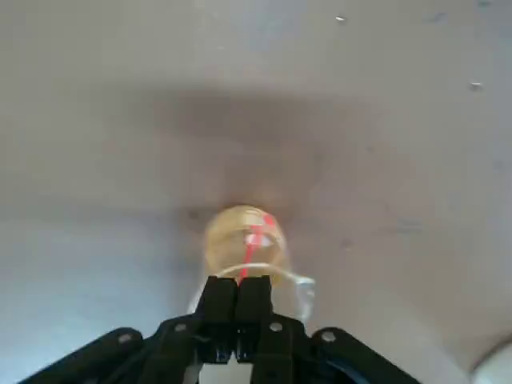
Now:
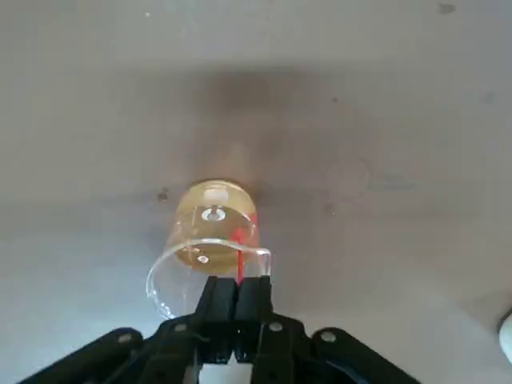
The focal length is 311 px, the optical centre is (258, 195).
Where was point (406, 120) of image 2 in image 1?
[425, 171]
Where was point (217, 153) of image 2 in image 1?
[253, 180]
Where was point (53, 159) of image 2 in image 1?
[90, 166]
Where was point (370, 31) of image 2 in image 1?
[408, 92]
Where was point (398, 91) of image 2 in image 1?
[423, 146]
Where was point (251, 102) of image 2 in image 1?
[294, 137]
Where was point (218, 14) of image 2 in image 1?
[280, 57]
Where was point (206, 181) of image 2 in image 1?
[238, 205]
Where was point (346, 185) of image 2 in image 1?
[364, 223]
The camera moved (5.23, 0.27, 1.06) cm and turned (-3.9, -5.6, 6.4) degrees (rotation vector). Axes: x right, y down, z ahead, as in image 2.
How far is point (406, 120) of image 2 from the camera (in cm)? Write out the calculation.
Same point in image 1: (425, 171)
Lens distortion: small
With the camera's turn undone = (425, 171) rotated by (3.9, 5.6, -6.4) degrees = (463, 126)
Parallax in x = 463 − 406 = 57 px
Pixels from centre = 463 − 258 = 205 px
Depth = (focal length × move right − pixels from centre × move ahead) ÷ parallax = (311 × 5.23 − 205 × 1.06) ÷ 57 = (1626.53 − 217.3) ÷ 57 = 1409.23 ÷ 57 = 24.7 cm
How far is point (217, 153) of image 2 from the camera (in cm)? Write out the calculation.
Same point in image 1: (253, 180)
Lens distortion: small
With the camera's turn undone = (253, 180) rotated by (3.9, 5.6, -6.4) degrees = (281, 158)
Parallax in x = 281 − 217 = 64 px
Pixels from centre = 281 − 258 = 23 px
Depth = (focal length × move right − pixels from centre × move ahead) ÷ parallax = (311 × 5.23 − 23 × 1.06) ÷ 64 = (1626.53 − 24.38) ÷ 64 = 1602.15 ÷ 64 = 25.0 cm
